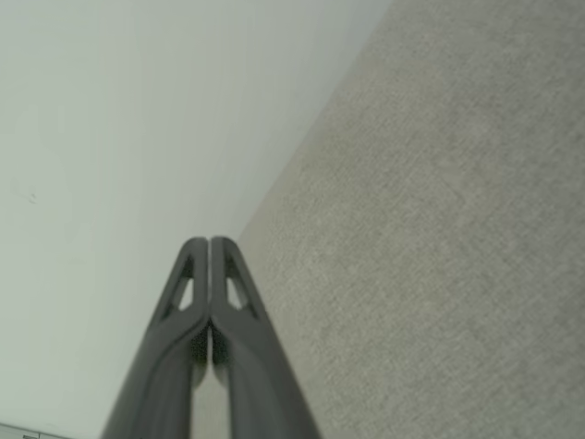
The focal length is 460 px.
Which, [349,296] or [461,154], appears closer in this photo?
[461,154]

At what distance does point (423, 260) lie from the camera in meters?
0.22

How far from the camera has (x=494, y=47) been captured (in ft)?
0.78

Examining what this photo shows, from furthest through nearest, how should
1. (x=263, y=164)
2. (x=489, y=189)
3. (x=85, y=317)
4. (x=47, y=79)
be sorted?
1. (x=85, y=317)
2. (x=263, y=164)
3. (x=47, y=79)
4. (x=489, y=189)

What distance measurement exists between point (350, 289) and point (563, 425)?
0.12m

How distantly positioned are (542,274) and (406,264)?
0.213ft

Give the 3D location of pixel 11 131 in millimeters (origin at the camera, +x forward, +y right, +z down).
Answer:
(565, -384, -123)

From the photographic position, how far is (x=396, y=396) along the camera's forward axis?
0.21 metres

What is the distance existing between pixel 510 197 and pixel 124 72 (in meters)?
0.50

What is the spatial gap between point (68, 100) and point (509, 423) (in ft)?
1.92

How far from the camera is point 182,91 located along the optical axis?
586 millimetres

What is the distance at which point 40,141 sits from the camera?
580 millimetres

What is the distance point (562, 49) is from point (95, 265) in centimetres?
68.1

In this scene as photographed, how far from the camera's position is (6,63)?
0.52 meters

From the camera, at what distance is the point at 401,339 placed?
0.22 m

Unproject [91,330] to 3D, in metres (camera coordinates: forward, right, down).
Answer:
(0.784, -0.368, 0.207)

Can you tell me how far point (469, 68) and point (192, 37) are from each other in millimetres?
402

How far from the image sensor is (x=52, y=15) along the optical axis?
0.50 m

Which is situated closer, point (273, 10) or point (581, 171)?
point (581, 171)

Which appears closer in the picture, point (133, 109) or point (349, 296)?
point (349, 296)

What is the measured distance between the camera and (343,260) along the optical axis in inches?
10.85

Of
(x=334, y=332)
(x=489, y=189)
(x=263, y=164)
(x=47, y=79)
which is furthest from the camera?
(x=263, y=164)

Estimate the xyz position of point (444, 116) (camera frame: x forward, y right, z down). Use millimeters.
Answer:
(249, 75, -52)
